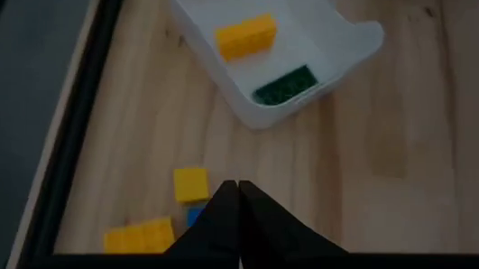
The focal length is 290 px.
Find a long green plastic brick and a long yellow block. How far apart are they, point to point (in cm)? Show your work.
Long green plastic brick: at (281, 89), depth ≈ 28.7 cm
Long yellow block: at (245, 38), depth ≈ 29.9 cm
Difference across the image ≈ 6.5 cm
Depth difference = 29.9 − 28.7 = 1.2 cm
Distance = √(difference across the image² + depth difference²) = √(6.5² + 1.2²) = 6.6 cm
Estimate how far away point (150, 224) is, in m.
0.259
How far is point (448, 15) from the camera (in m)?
0.329
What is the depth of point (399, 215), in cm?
27.4
